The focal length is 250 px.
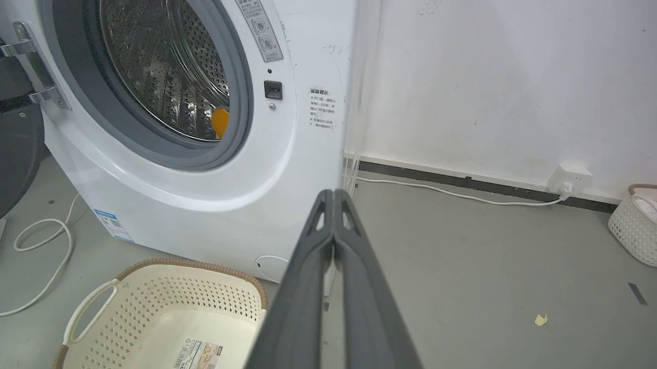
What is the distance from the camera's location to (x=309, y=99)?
29.1 centimetres

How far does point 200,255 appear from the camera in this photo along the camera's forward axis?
0.597 metres

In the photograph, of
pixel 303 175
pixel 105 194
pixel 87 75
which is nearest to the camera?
pixel 303 175

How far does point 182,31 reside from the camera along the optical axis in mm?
516

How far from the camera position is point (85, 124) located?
446 millimetres

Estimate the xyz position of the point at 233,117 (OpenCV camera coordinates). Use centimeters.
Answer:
(-12.9, -8.9, 35.0)

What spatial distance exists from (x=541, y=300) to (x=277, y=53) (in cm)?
81.1

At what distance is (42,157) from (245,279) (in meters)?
1.140

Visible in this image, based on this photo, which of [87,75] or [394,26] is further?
[394,26]

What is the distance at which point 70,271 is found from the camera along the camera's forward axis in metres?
0.621

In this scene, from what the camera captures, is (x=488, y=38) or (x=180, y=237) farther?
(x=488, y=38)

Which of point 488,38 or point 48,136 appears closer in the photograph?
point 48,136

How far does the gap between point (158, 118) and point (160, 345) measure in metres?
0.471

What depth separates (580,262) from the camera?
0.684 m

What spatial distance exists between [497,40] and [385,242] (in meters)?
0.621

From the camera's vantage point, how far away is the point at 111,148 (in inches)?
18.44

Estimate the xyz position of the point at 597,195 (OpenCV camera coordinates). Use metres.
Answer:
(0.939, 0.054, 0.821)

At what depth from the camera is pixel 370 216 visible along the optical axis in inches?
31.60

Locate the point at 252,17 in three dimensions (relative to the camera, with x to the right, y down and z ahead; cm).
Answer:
(-8.0, -17.8, 27.1)

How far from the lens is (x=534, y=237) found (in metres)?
0.753

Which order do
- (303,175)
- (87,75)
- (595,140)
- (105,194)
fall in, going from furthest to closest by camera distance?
1. (595,140)
2. (105,194)
3. (87,75)
4. (303,175)

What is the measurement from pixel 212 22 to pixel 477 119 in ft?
2.530

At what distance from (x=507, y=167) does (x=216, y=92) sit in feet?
3.072
